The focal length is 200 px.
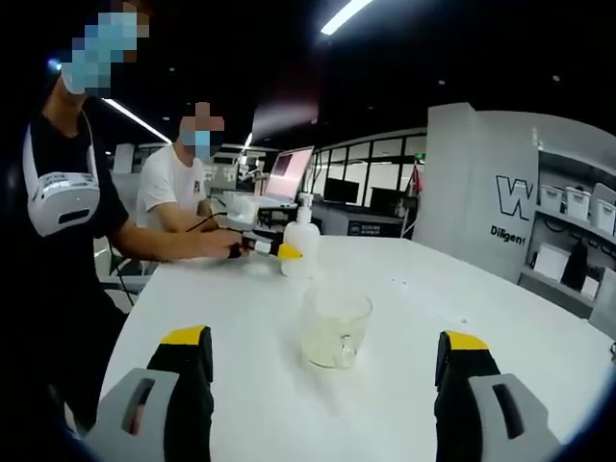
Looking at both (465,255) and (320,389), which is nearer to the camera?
(320,389)

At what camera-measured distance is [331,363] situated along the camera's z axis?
0.200m

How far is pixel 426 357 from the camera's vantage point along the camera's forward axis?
8.79 inches

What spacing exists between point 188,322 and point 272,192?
0.714 metres

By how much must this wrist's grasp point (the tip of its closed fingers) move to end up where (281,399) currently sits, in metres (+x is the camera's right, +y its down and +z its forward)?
(-0.047, 0.103, 0.023)

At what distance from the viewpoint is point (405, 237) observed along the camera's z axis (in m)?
2.695

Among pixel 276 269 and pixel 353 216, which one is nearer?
pixel 276 269

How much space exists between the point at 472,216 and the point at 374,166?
246.0 cm

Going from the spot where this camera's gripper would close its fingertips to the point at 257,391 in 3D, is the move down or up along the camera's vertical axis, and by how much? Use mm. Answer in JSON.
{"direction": "down", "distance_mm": 98}

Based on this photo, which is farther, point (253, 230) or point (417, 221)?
point (417, 221)

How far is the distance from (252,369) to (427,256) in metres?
0.891

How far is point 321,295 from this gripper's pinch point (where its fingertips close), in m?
0.129

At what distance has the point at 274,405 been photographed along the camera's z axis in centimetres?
14.2

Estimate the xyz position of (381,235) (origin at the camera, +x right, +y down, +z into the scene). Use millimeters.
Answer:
(848, -43, 2609)

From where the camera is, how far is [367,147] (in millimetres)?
4086

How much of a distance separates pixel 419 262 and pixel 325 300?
61.7 centimetres

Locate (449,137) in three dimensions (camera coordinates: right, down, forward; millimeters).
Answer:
(1775, -1364, 2050)

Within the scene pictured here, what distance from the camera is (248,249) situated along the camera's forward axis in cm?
45.9

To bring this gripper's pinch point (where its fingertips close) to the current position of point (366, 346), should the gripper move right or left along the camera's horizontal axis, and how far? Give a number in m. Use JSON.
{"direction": "right", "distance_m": 0.057}

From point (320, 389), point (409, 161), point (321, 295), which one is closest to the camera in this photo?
point (320, 389)

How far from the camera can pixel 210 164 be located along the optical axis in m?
4.460

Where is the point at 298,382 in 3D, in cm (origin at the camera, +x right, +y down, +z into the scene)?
(-2.0, 15.5, 17.7)

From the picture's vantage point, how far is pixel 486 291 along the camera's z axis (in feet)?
1.571

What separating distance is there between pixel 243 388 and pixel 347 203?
3164mm

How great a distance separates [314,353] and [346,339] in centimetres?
4.8

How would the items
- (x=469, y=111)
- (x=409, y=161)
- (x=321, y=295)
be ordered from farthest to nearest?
(x=409, y=161)
(x=469, y=111)
(x=321, y=295)

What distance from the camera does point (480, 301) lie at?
0.402 meters
